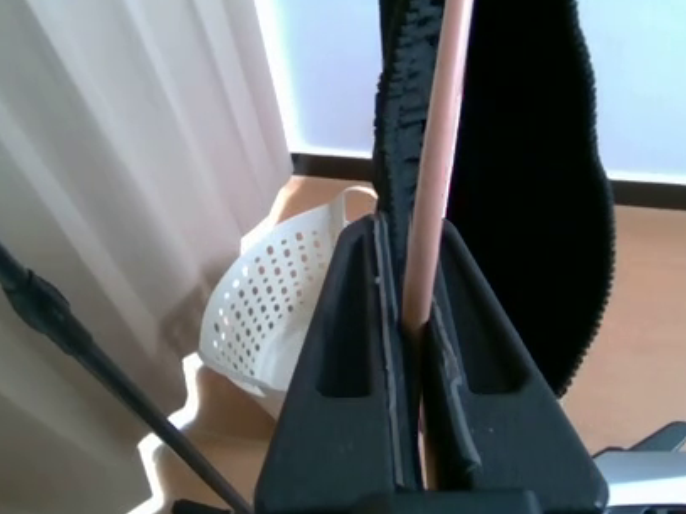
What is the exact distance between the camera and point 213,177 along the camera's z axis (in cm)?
125.6

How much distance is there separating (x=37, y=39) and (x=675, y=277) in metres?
1.34

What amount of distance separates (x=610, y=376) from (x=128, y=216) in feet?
3.33

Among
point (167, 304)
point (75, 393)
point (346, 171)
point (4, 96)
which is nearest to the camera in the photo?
point (4, 96)

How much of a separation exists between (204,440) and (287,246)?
47.0 cm

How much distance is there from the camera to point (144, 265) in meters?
1.06

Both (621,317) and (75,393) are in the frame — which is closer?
(75,393)

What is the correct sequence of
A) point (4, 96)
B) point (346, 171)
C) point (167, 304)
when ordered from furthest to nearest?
point (346, 171) → point (167, 304) → point (4, 96)

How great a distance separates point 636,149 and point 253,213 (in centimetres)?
101.2

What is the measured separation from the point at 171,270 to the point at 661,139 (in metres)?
1.20

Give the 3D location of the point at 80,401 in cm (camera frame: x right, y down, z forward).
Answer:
(-44.1, 24.3, 92.0)

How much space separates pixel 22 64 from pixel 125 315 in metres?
0.46

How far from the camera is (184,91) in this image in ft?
3.56

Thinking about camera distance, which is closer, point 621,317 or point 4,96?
point 4,96

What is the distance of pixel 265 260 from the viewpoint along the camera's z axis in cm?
112.0

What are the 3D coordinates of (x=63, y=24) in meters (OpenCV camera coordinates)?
(-0.393, -0.328, 0.763)

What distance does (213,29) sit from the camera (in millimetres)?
1149

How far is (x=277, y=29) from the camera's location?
1366 millimetres

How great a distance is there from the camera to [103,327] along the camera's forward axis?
945mm

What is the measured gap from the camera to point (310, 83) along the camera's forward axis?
1.46 metres

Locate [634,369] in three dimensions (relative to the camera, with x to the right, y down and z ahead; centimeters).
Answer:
(61.3, 23.7, 112.0)

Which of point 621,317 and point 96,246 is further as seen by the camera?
point 621,317

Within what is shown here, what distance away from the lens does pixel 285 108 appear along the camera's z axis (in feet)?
5.11
